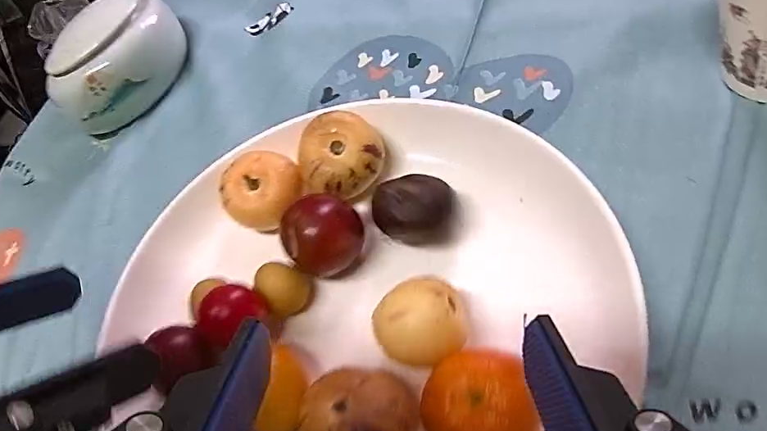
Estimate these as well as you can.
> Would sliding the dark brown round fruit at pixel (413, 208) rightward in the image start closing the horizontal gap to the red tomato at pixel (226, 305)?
no
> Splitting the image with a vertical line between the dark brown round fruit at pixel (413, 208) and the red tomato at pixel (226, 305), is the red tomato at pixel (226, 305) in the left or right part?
left
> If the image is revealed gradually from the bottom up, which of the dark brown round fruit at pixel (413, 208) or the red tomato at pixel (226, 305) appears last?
the dark brown round fruit
